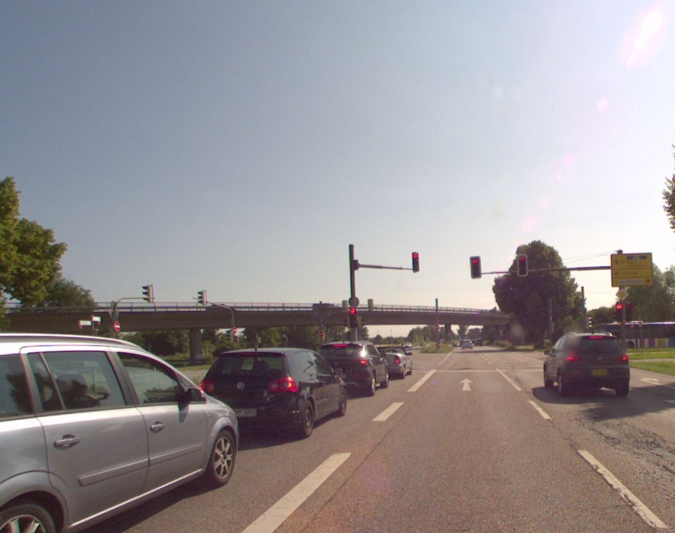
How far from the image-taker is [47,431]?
396 cm

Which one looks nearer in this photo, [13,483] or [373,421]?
[13,483]

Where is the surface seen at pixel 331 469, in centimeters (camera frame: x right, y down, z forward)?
(-3, 235, 638)

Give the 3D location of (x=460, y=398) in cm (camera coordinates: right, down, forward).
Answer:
(318, 332, 1342)

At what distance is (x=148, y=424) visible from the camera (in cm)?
483

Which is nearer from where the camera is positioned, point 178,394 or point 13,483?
point 13,483

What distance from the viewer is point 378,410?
39.2ft

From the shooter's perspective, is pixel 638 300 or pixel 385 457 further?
pixel 638 300

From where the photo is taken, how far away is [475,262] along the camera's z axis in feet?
109

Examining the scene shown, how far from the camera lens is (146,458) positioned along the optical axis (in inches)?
190

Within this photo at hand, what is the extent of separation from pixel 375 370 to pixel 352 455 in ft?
28.3

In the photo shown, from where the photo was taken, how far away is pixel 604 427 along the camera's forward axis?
327 inches

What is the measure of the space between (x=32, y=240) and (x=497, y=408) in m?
25.8

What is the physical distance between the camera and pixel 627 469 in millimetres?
5408

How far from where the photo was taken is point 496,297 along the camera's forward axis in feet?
247

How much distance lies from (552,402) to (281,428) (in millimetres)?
6800

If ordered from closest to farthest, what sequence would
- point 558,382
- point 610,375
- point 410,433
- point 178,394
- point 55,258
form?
point 178,394 → point 410,433 → point 610,375 → point 558,382 → point 55,258

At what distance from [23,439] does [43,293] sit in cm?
2897

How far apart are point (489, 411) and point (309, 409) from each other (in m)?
4.01

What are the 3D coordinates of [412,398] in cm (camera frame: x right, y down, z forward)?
(201, 340, 1400)

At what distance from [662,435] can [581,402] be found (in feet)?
15.3

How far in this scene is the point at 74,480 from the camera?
398cm

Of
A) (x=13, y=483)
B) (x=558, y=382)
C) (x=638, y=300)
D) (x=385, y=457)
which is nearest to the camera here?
(x=13, y=483)
